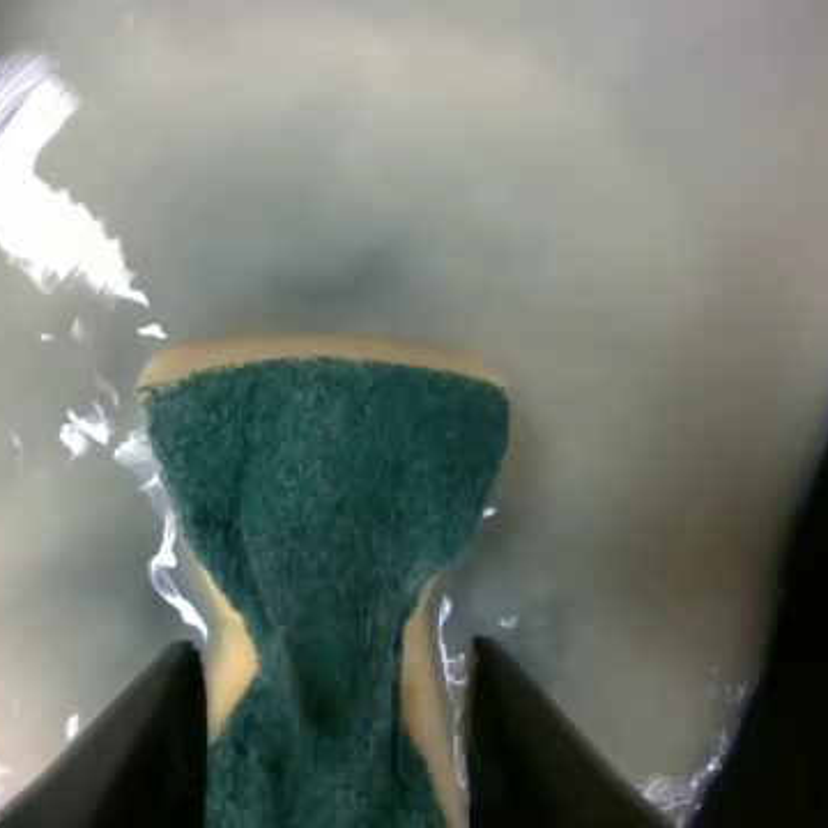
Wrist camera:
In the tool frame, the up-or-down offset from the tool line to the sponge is 24 millimeters up.
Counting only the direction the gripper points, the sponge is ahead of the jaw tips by 21 millimeters.
